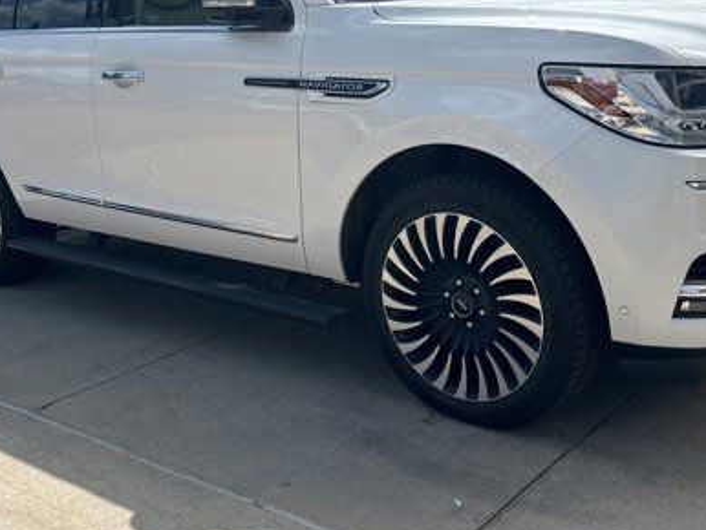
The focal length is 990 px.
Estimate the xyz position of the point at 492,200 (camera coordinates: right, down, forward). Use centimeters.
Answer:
(46, -21, 320)

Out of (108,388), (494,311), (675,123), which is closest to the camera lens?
(675,123)

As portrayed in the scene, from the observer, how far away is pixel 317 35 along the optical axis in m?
3.60

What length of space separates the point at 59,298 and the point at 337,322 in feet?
7.04

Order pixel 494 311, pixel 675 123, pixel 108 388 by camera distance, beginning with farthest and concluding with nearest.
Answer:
pixel 108 388 > pixel 494 311 > pixel 675 123

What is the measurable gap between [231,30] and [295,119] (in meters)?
0.51

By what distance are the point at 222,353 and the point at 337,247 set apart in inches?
38.8

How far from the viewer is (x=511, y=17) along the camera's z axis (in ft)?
10.7

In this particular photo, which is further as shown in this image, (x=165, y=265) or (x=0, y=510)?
(x=165, y=265)

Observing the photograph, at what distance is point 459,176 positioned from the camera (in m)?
3.32

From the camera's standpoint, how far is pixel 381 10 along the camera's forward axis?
3.51m

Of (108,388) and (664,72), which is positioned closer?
(664,72)

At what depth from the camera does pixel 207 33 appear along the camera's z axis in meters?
3.96

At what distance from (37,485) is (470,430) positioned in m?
1.48

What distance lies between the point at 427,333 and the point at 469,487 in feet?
2.07

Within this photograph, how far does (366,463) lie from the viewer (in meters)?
3.36

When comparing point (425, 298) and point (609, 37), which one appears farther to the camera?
point (425, 298)

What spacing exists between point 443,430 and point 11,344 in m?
2.19

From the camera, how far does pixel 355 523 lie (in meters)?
2.99

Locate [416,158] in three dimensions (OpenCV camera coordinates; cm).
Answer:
(22, -38, 348)

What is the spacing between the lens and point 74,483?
3294 millimetres

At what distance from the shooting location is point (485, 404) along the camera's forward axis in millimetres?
3476

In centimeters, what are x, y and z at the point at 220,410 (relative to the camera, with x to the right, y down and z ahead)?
(-51, 55, 383)
